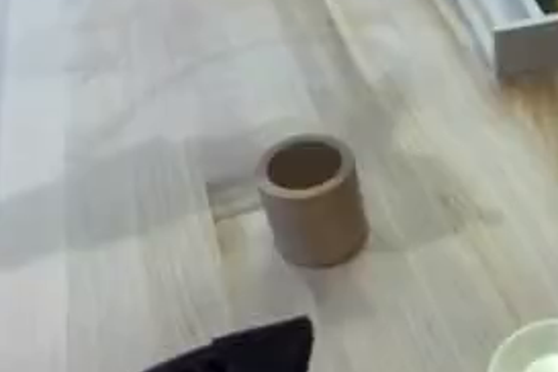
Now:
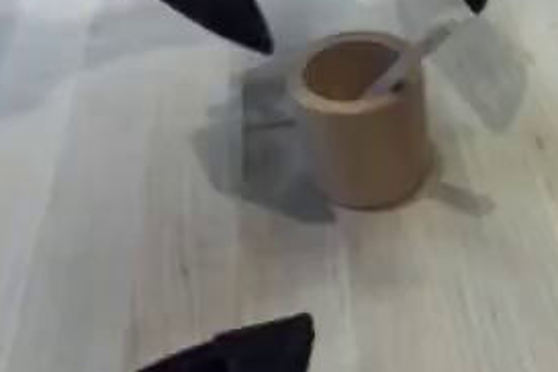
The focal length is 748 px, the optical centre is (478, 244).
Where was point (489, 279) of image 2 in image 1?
[422, 303]
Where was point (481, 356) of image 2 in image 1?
[424, 357]
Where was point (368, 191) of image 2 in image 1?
[322, 252]
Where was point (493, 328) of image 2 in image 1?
[430, 336]
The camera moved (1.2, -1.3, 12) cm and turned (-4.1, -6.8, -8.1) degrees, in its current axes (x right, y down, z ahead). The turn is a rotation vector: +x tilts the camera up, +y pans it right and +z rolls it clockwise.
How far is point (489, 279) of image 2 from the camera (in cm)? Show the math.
In image 1: (422, 303)
Lens distortion: small
With the camera's turn undone = (422, 303) rotated by (4.1, 6.8, 8.1) degrees = (507, 247)
Shift in y = 247 - 279 = -32 px
Pixels from centre = 247 - 244 = 3 px
Depth = (focal length * move down - pixels from centre * move ahead) / shift = (748 * (-1.3) - 3 * 12) / (-32) = (-972.4 - 36) / (-32) = -1008.4 / (-32) = 31.5 cm
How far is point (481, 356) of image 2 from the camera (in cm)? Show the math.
In image 1: (424, 357)
Lens distortion: small
With the camera's turn undone = (424, 357) rotated by (4.1, 6.8, 8.1) degrees = (501, 300)
Shift in y = 300 - 356 = -56 px
Pixels from centre = 300 - 244 = 56 px
Depth = (focal length * move down - pixels from centre * move ahead) / shift = (748 * (-1.3) - 56 * 12) / (-56) = (-972.4 - 672) / (-56) = -1644.4 / (-56) = 29.4 cm
